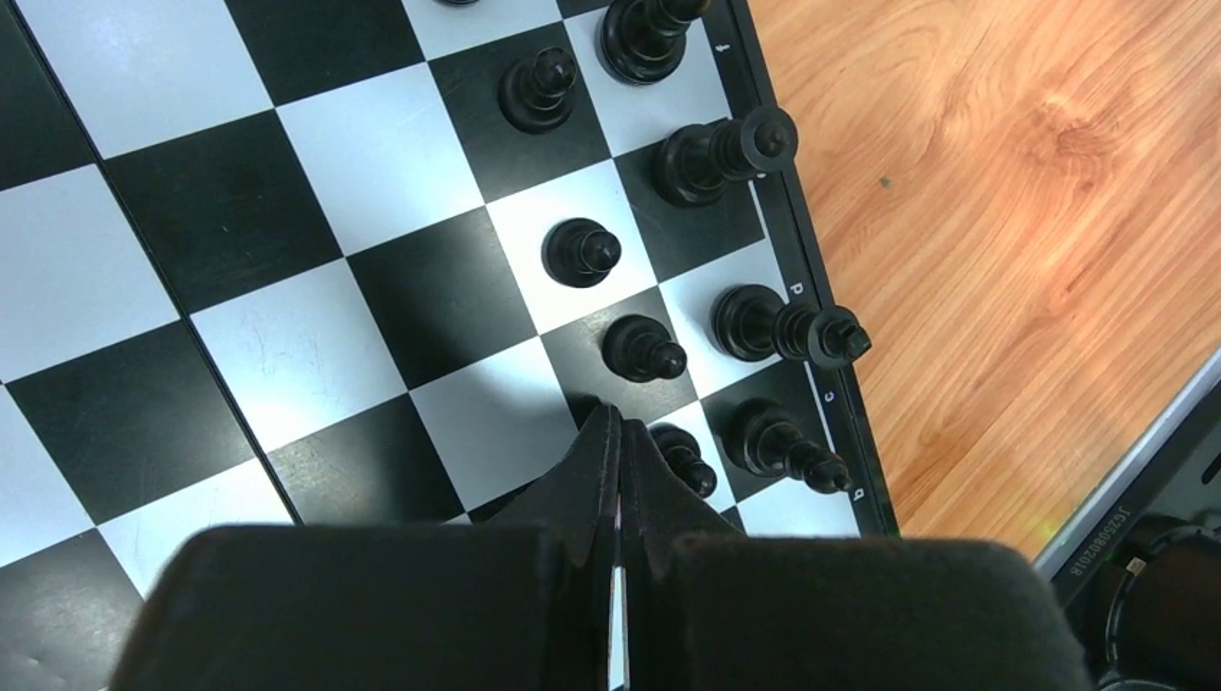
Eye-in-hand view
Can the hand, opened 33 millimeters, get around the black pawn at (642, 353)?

yes

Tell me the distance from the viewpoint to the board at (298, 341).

roughly 0.129 meters

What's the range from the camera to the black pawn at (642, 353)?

roughly 0.141 meters

